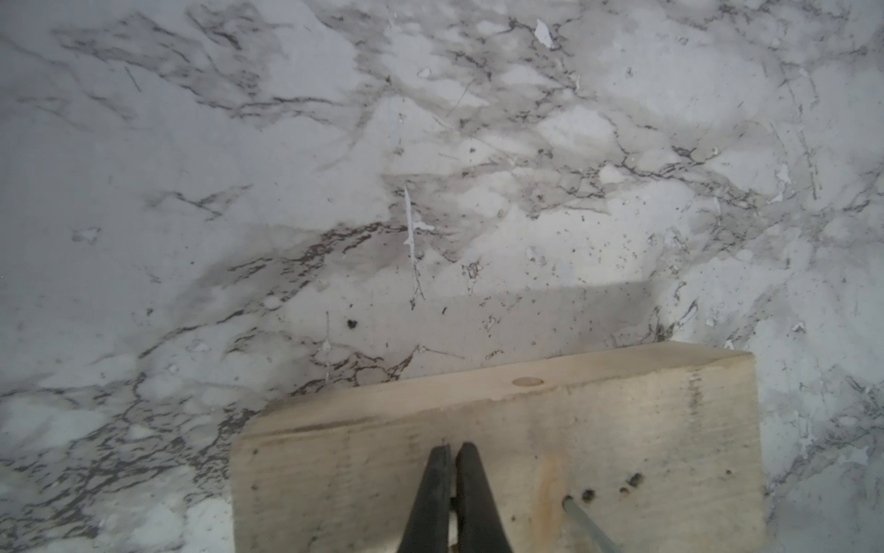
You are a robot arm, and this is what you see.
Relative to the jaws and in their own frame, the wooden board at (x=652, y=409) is 0.067 meters right, 0.008 meters up and 0.010 meters forward.
